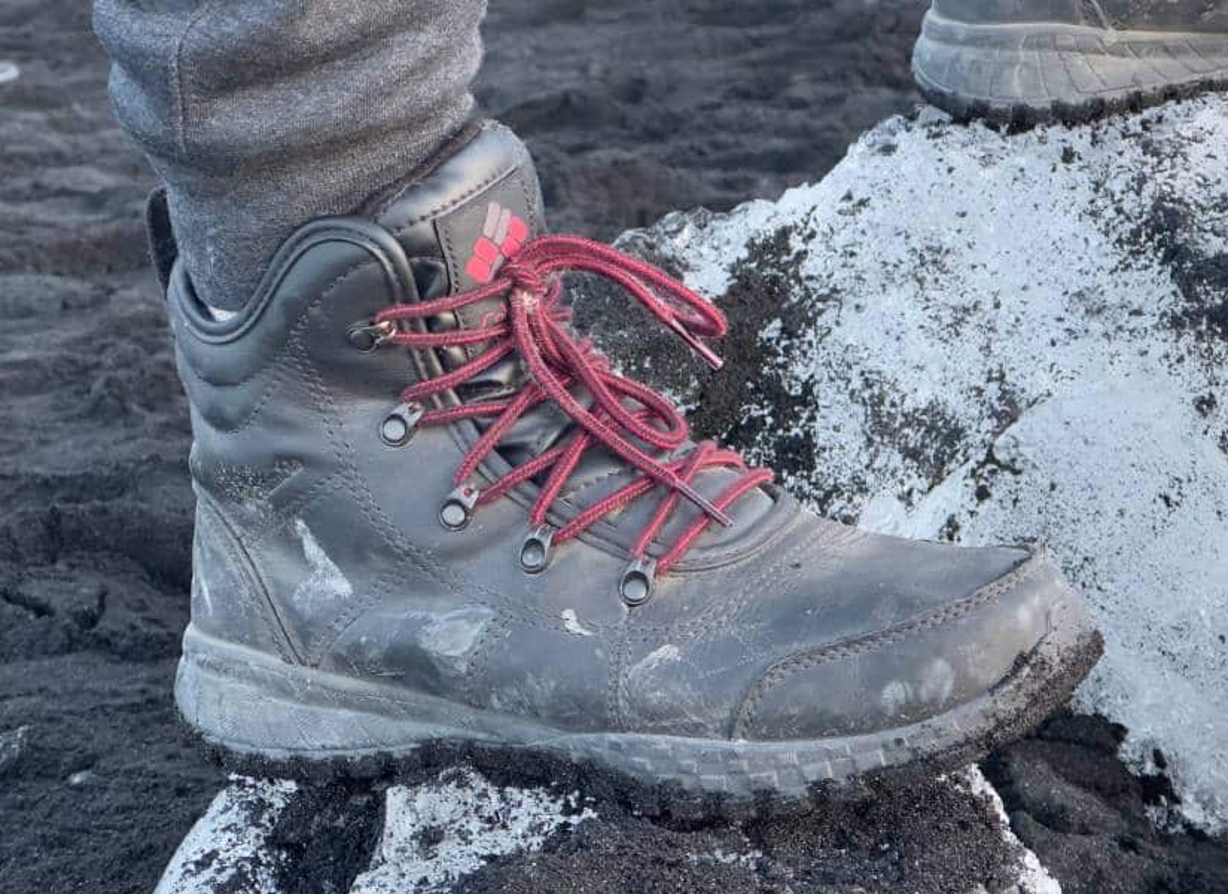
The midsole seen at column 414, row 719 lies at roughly 67 cm from the camera.
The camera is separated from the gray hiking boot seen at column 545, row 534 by 66 cm.
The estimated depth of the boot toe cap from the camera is 63 cm.
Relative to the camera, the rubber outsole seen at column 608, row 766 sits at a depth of 65 cm.
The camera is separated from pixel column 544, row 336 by 67 cm.
